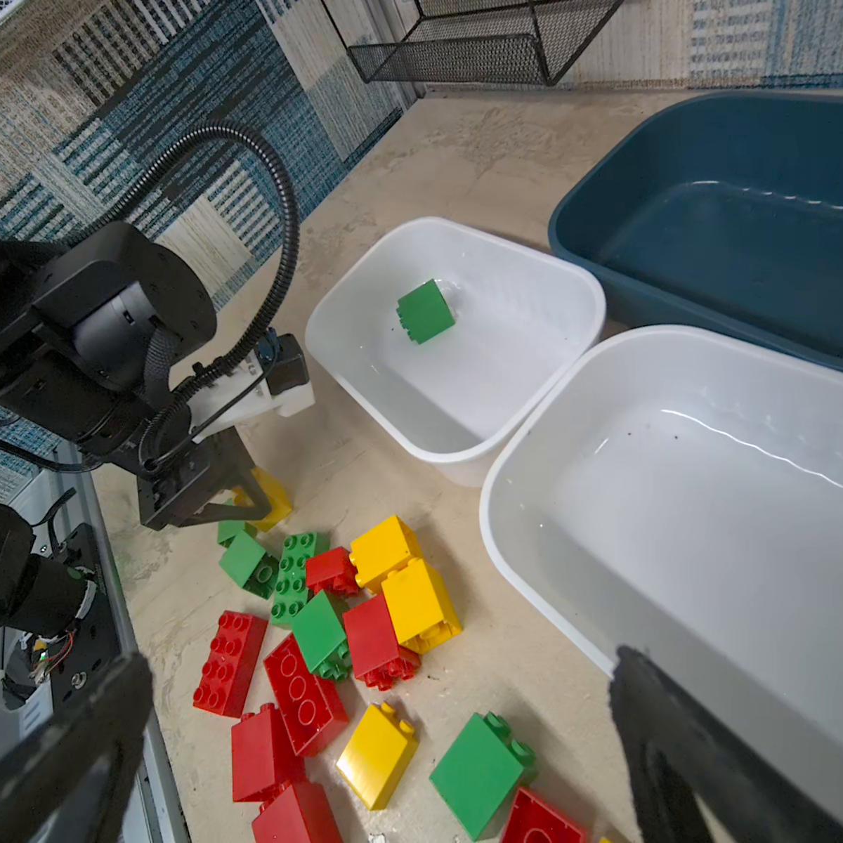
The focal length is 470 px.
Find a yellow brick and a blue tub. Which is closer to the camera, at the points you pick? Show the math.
Yellow brick: pixel (383, 745), depth ≈ 27.4 cm
Blue tub: pixel (841, 230), depth ≈ 30.9 cm
Compare the depths: 27.4 < 30.9
Closer to the camera: yellow brick
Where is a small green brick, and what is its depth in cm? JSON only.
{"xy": [246, 563], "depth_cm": 37.7}
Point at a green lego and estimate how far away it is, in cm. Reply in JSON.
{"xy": [476, 777], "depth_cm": 23.2}
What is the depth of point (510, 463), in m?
0.277
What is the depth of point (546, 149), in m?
0.517
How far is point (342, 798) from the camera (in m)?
0.284
